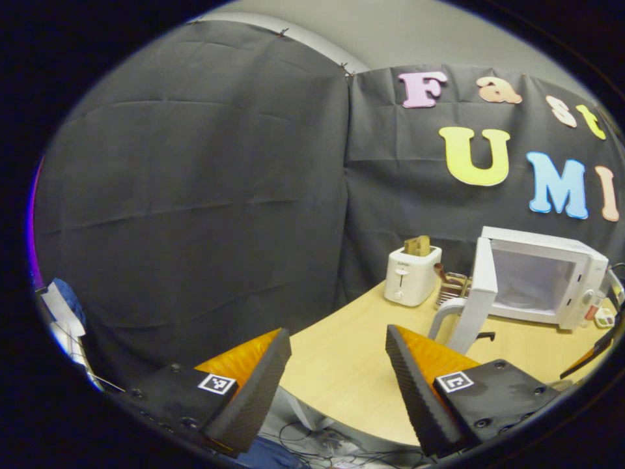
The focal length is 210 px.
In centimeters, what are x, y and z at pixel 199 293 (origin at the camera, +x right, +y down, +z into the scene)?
(-38.9, 22.0, 60.3)

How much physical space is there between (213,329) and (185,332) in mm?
118

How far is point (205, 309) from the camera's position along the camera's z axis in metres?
0.617

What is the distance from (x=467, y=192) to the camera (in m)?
0.742

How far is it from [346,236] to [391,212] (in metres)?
0.285

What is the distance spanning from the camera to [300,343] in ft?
1.401

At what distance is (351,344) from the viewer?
0.418m

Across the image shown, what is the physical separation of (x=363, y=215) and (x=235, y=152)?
714 millimetres

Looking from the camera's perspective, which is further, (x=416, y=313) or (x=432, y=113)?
(x=432, y=113)

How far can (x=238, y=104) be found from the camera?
0.591 metres

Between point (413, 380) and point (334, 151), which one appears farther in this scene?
point (334, 151)

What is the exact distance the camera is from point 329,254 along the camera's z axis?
1017 millimetres

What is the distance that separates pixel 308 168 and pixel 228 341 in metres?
0.887

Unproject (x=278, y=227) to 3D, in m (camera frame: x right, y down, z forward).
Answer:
(-0.132, -0.033, 0.805)

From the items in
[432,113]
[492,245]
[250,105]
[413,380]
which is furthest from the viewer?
[432,113]

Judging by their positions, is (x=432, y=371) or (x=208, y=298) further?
(x=208, y=298)

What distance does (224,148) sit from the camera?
0.608 meters

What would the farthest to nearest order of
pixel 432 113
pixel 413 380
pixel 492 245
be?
pixel 432 113 → pixel 492 245 → pixel 413 380

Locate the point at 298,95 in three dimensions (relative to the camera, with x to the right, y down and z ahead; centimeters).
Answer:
(-9.0, -72.5, 75.3)

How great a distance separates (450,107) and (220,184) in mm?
1152

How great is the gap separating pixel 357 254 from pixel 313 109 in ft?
2.939

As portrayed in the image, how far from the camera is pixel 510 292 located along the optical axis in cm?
37.1

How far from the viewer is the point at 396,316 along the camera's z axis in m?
0.530
